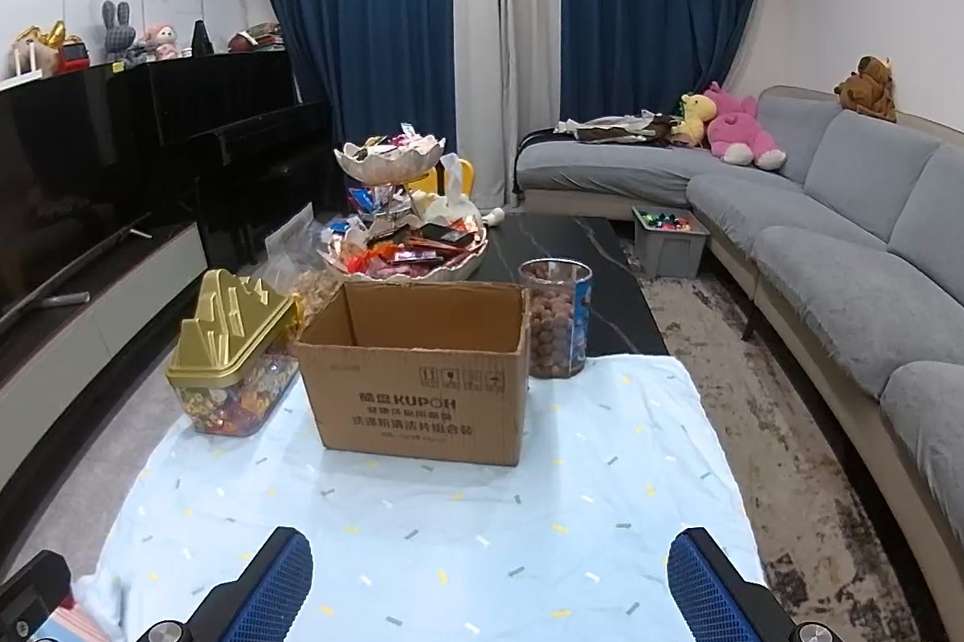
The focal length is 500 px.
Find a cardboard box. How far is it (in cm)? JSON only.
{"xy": [404, 368], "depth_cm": 47.7}
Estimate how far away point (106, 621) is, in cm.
34.6
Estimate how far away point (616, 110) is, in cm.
245.6
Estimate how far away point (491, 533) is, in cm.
47.4
